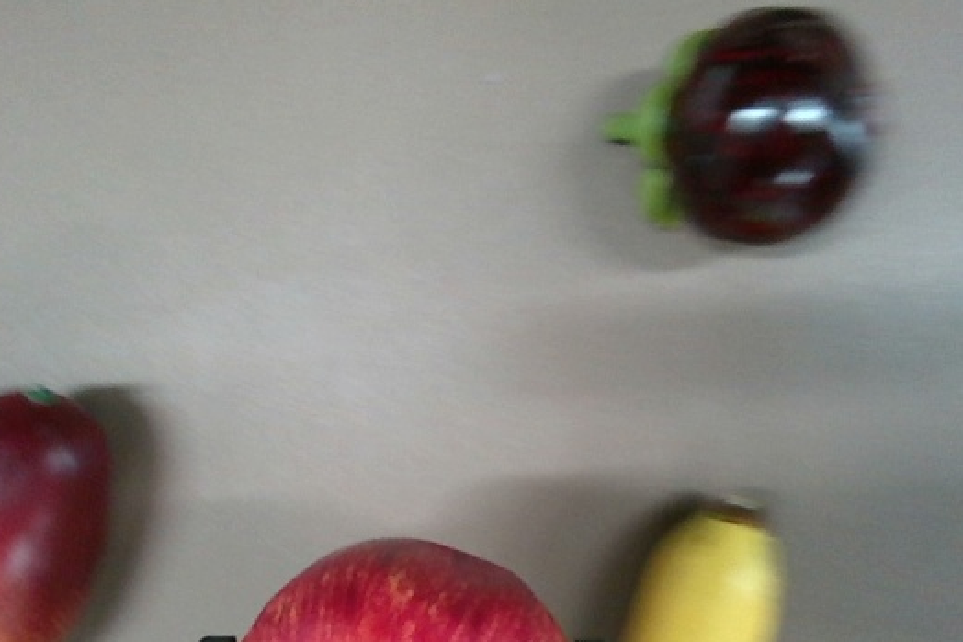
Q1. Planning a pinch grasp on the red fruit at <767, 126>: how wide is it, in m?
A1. From the image, the width of the red fruit at <767, 126> is estimated at 0.048 m.

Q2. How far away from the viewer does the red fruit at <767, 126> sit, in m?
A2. The red fruit at <767, 126> lies at roughly 0.177 m from the camera.

